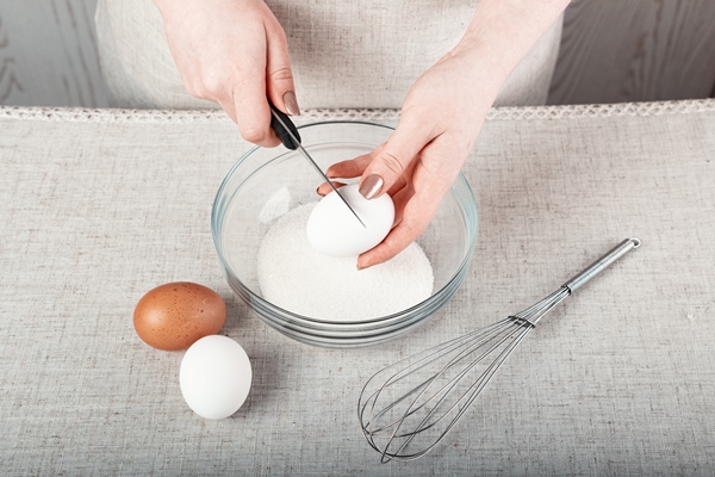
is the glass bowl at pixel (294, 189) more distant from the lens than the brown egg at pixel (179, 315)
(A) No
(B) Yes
(B)

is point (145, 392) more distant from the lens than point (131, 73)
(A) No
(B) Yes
(A)

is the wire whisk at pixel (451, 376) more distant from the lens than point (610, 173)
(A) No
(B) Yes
(A)

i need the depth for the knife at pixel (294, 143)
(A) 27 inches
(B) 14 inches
(A)

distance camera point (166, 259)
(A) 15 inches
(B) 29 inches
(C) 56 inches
(B)

